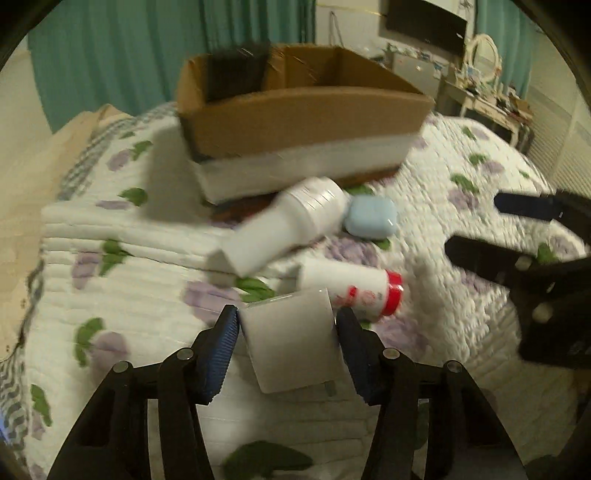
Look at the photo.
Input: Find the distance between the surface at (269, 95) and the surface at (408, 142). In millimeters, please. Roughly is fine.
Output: 154
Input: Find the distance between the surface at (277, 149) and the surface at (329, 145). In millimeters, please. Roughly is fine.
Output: 42
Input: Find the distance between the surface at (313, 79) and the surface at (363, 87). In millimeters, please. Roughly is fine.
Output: 81
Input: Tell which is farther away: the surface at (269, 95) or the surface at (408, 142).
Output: surface at (408, 142)
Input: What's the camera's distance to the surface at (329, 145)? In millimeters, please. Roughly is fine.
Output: 158
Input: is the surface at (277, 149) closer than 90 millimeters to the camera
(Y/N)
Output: N
